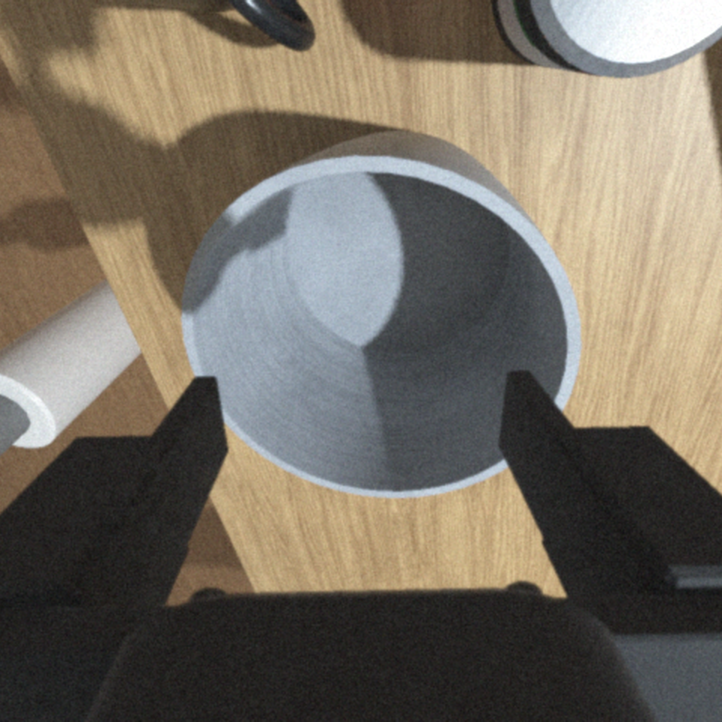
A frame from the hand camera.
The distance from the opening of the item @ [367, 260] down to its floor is 4.7 inches.
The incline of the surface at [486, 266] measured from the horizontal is 0 degrees.
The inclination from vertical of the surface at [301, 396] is 4 degrees.
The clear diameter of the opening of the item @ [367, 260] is 6.2 inches.
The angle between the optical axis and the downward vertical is 35 degrees.
